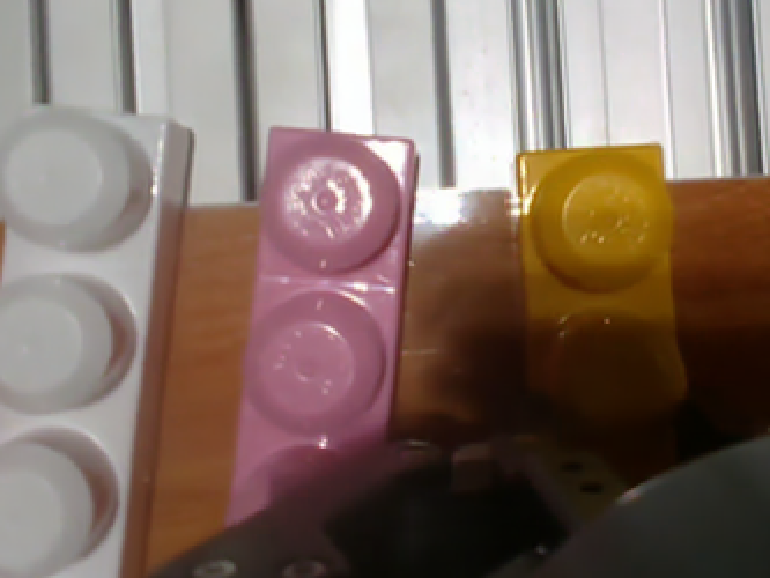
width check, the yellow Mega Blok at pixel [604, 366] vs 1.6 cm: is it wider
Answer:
yes
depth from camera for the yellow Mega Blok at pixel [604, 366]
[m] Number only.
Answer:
0.192
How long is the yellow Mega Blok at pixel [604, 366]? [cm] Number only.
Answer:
5.3
